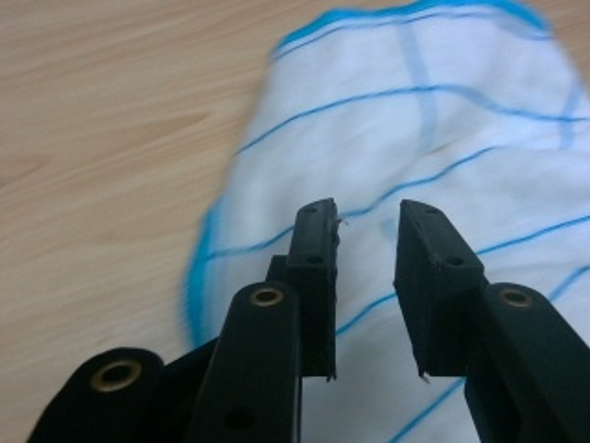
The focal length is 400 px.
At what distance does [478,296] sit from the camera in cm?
7.0

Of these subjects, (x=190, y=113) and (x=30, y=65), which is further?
(x=30, y=65)

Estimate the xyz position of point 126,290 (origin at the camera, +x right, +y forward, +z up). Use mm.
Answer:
(-61, 152, -25)

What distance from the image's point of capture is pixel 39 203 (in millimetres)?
174

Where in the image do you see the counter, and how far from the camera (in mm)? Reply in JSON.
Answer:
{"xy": [59, 139], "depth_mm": 193}

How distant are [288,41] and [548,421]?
22.5 cm

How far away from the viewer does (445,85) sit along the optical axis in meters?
0.20

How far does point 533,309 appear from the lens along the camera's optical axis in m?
0.06

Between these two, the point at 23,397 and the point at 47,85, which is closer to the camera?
the point at 23,397

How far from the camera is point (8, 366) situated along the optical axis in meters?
0.14

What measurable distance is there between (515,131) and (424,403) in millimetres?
136

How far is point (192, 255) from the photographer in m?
0.16

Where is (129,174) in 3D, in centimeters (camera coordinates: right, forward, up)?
(-7.1, 18.1, 2.0)

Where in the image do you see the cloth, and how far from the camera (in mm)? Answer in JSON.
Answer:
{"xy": [493, 165], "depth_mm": 176}

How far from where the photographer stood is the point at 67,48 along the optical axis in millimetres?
229

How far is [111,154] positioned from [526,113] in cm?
20.1

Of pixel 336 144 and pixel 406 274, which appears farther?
pixel 336 144

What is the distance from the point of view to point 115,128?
196mm

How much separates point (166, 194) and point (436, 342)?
132 millimetres
